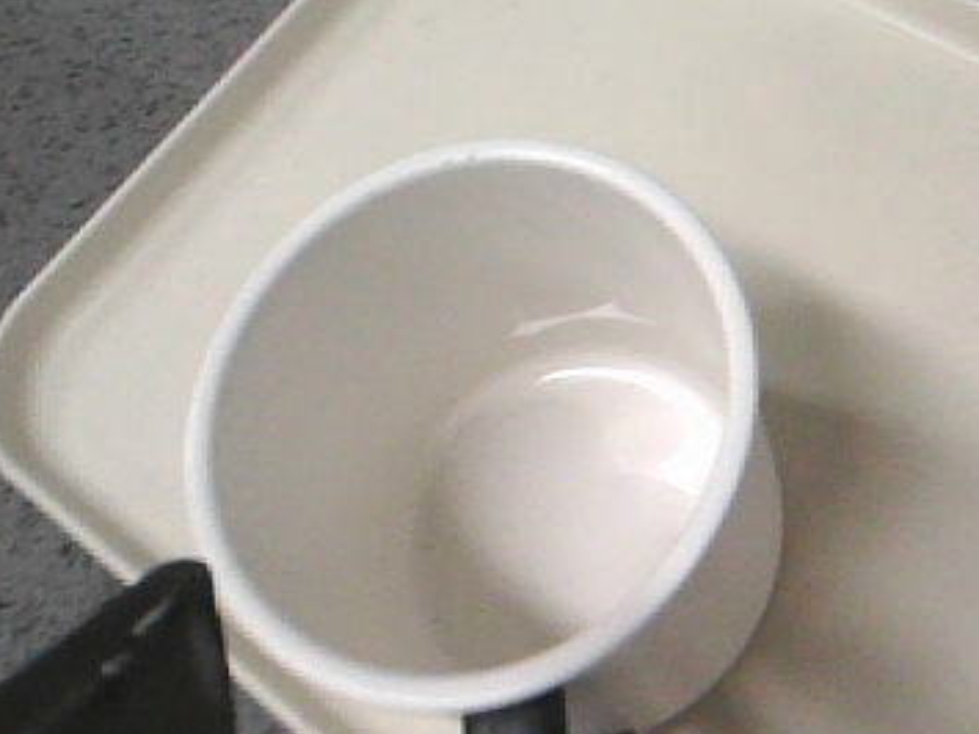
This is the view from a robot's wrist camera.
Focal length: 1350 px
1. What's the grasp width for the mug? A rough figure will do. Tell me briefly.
roughly 3 inches
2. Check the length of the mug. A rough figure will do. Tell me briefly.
Estimated 5 inches.
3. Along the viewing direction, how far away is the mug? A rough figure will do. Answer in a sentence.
That's 12 inches.
